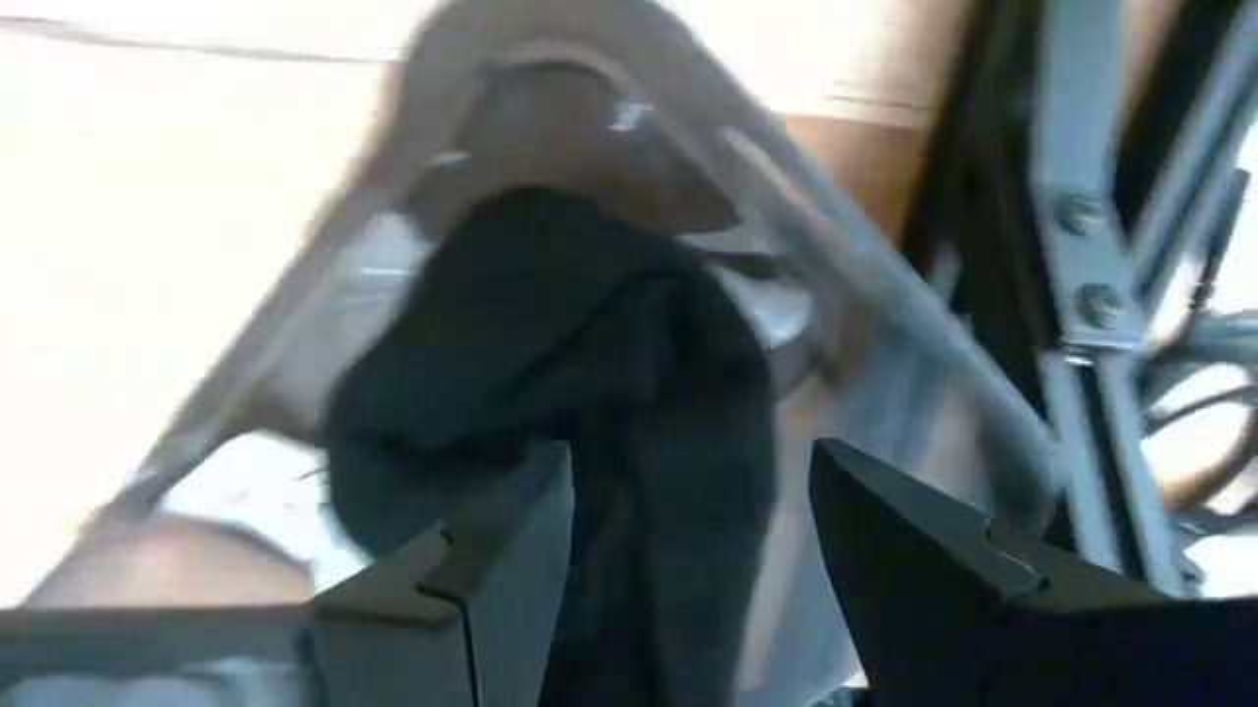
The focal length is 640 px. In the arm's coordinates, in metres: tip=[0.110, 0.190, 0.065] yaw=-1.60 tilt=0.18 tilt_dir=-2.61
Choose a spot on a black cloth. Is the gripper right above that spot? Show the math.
Black cloth: pixel (571, 393)
Spot straight below the gripper: (671, 347)
Offset right in the image ≈ -0.024 m
Offset up in the image ≈ -0.008 m
Image right, in the arm's axes = (cos(yaw), sin(yaw)) = (cos(-1.60), sin(-1.60)) = (-0.029, -1.000)
Image up, in the arm's axes = (-sin(yaw), cos(yaw)) = (1.000, -0.029)
Move = offset right × image right + offset up × image up = -0.024 × (-0.029, -1.000) + (-0.008) × (1.000, -0.029) = (-0.007, 0.024) m
Goal = tip + move = (0.110, 0.190) + (-0.007, 0.024) = (0.103, 0.214) m
Distance to move = √((-0.007)² + 0.024²) = 0.025 m
Lined up (within 0.02 m)? 0.025 ≥ 0.02, so no
